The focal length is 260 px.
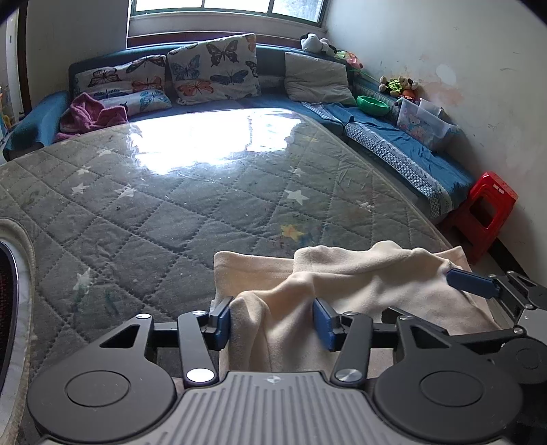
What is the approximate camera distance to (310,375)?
6.2cm

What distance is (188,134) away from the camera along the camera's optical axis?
1.181 feet

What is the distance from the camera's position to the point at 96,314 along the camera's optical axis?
154 mm

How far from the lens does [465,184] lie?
1227 millimetres

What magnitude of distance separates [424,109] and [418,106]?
50mm

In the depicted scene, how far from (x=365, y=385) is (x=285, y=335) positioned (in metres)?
0.083

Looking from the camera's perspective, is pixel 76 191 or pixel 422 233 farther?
pixel 422 233

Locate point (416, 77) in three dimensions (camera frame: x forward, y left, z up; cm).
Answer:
(156.2, -119.8, 137.9)

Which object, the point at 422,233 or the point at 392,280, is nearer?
the point at 392,280

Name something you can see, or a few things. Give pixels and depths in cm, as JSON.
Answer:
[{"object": "green bowl", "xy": [372, 104], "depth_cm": 163.7}, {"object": "quilted tabletop", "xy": [143, 219], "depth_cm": 22.8}, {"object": "red stool", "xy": [485, 215], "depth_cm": 123.6}]

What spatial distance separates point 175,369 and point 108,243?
0.445ft

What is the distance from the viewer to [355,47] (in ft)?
6.421

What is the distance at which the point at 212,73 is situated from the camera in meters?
1.376

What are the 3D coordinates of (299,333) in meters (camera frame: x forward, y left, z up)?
(0.143, -0.015, -0.055)

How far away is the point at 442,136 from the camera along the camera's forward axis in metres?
1.387

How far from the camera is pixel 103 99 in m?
1.057

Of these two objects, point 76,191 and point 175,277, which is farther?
point 76,191

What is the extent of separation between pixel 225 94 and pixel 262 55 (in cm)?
49.0
